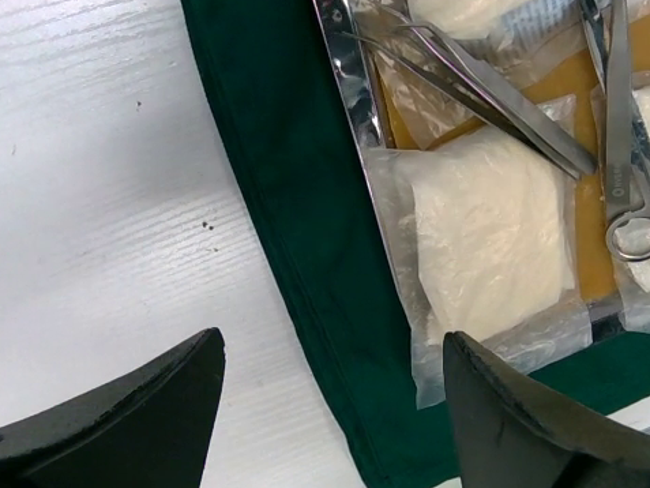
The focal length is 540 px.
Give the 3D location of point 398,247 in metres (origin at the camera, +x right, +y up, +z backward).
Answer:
(0.030, -0.002, -0.214)

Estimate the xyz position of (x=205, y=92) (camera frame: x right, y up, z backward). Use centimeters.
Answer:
(-4.3, 5.4, -19.9)

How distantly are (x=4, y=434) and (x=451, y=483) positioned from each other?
29.0 cm

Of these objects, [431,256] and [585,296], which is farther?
[585,296]

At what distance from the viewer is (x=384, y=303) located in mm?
242

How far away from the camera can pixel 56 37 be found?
18.5 centimetres

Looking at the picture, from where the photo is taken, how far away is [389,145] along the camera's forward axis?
0.207 m

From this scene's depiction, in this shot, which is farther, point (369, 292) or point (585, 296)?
point (585, 296)

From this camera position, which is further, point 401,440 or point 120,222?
point 401,440

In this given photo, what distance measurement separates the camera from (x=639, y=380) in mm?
299

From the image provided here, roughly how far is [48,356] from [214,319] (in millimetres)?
70

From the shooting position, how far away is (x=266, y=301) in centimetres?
23.8

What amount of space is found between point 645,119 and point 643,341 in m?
0.133

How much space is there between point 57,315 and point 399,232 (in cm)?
14.3

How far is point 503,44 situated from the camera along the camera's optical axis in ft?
0.655

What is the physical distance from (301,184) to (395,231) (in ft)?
0.135

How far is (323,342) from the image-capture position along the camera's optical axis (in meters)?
0.245

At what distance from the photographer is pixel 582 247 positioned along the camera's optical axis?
25.3 cm

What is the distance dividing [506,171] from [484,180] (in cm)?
1.1

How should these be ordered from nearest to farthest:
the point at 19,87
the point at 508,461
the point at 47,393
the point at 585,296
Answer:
the point at 508,461
the point at 19,87
the point at 47,393
the point at 585,296

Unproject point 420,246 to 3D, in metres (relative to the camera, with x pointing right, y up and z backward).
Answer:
(0.038, -0.001, -0.213)

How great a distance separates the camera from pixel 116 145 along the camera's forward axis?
202 millimetres

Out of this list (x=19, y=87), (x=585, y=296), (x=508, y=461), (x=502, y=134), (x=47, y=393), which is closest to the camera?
(x=508, y=461)
